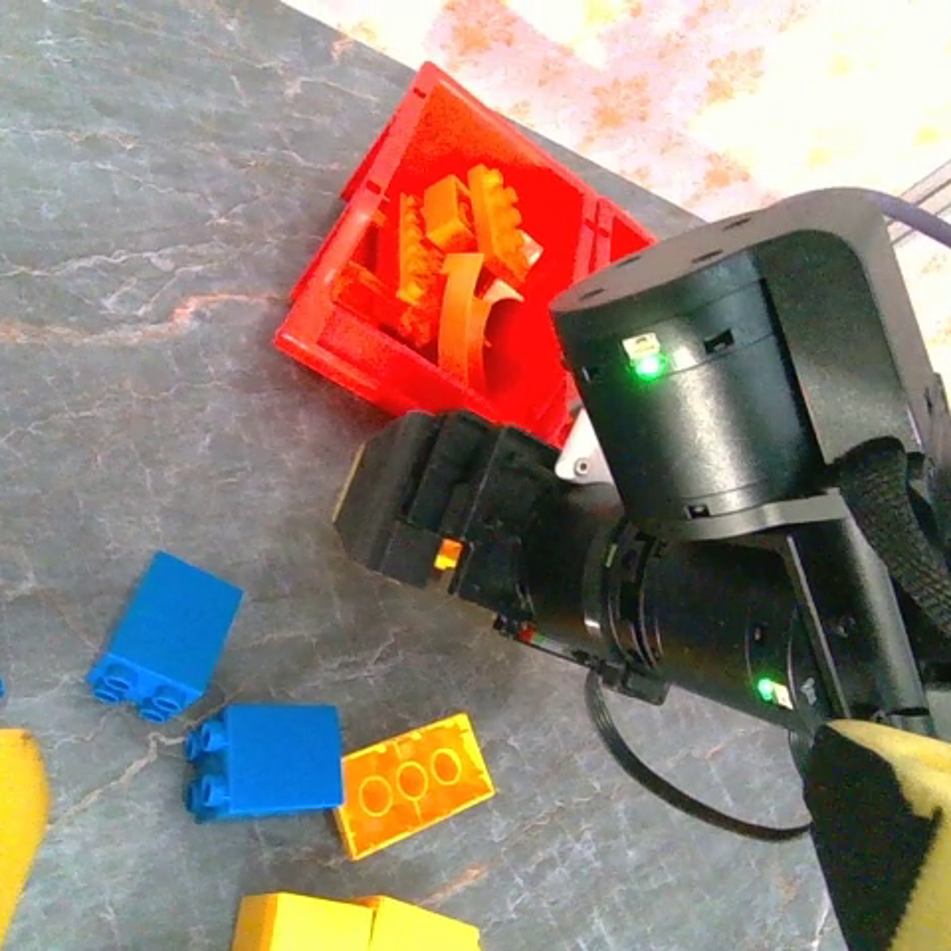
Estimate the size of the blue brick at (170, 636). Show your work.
True size: about 4.6 cm
Endpoints: (136, 702), (204, 573)
Apparent size = sqrt((204 - 136)^2 + (702 - 573)^2) = 146 px
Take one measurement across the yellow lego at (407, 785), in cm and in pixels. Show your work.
True size: about 3.2 cm
Endpoints: (390, 739), (423, 826)
Apparent size = sqrt((423 - 390)^2 + (826 - 739)^2) = 93 px
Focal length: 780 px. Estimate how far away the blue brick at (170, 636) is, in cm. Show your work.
Depth = focal length * true size / apparent size = 780 * 4.6 / 146 = 24.6 cm
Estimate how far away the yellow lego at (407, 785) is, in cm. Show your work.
Depth = focal length * true size / apparent size = 780 * 3.2 / 93 = 26.8 cm
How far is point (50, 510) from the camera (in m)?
0.272
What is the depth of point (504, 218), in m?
0.407
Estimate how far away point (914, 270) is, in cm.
77.2
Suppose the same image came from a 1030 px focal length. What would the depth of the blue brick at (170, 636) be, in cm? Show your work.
Depth = focal length * true size / apparent size = 1030 * 4.6 / 146 = 32.5 cm
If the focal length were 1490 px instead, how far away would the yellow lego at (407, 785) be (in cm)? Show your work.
Depth = focal length * true size / apparent size = 1490 * 3.2 / 93 = 51.3 cm
